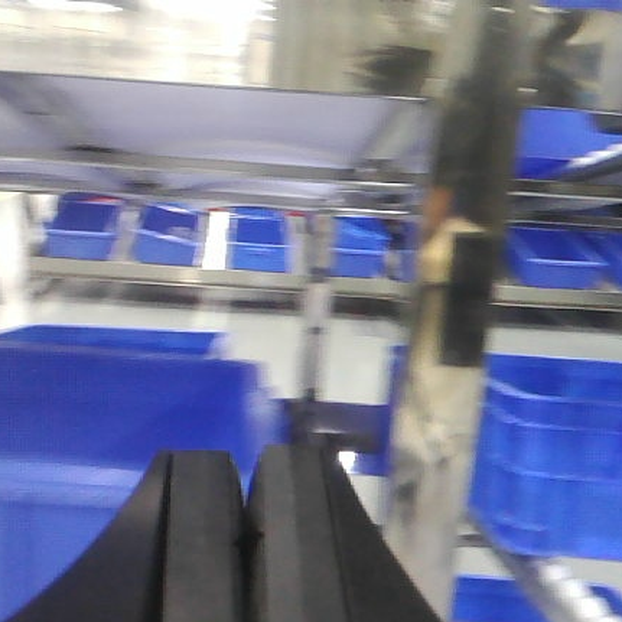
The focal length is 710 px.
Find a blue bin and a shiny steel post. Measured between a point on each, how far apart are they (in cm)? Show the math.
Blue bin: pixel (599, 453), depth ≈ 66.7 cm
Shiny steel post: pixel (465, 209), depth ≈ 30.6 cm
Gap in the image plane ≈ 29.4 cm
Depth gap = 66.7 - 30.6 = 36.1 cm
Distance = sqrt(gap in the image plane^2 + depth gap^2) = sqrt(29.4^2 + 36.1^2) = 46.6 cm
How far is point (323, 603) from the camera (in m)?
0.079
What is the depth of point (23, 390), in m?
0.682
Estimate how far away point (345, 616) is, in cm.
7.7
